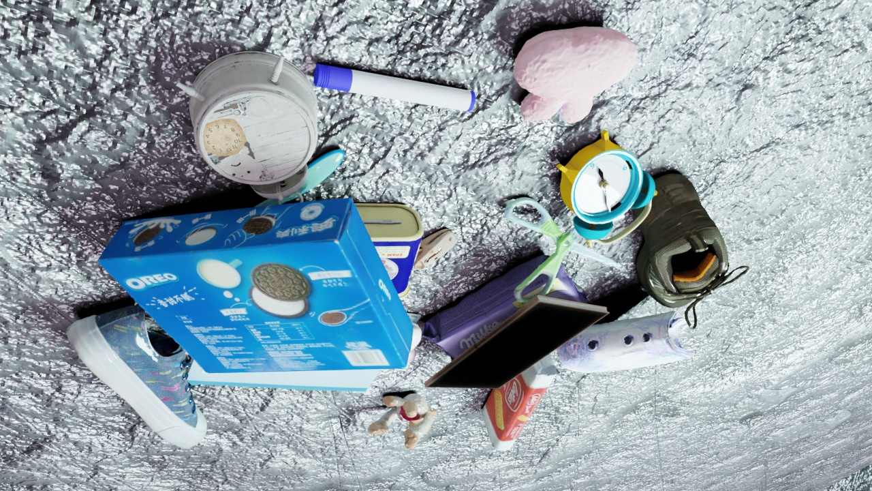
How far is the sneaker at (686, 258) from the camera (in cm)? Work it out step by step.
Edge pixels: (657, 174), (730, 283)
True span across the line of sight ≈ 15.9 cm
Span in pixels = √((730 − 657)² + (283 − 174)²) = 131 px
Focal length ≈ 630 px
Distance = focal length × true span ÷ span in pixels = 630 × 15.9 ÷ 131 = 76.5 cm
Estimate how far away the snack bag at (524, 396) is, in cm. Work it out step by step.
Edge pixels: (550, 354), (493, 446)
True span across the line of sight ≈ 16.5 cm
Span in pixels = √((550 − 493)² + (446 − 354)²) = 108 px
Distance = focal length × true span ÷ span in pixels = 630 × 16.5 ÷ 108 = 96.2 cm
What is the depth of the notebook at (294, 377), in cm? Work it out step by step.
Edge pixels: (190, 383), (421, 333)
True span across the line of sight ≈ 29.9 cm
Span in pixels = √((421 − 190)² + (383 − 333)²) = 236 px
Distance = focal length × true span ÷ span in pixels = 630 × 29.9 ÷ 236 = 79.8 cm
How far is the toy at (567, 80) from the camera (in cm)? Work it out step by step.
Edge pixels: (514, 62), (636, 62)
True span across the line of sight ≈ 10.9 cm
Span in pixels = 636 − 514 = 122 px
Distance = focal length × true span ÷ span in pixels = 630 × 10.9 ÷ 122 = 56.3 cm
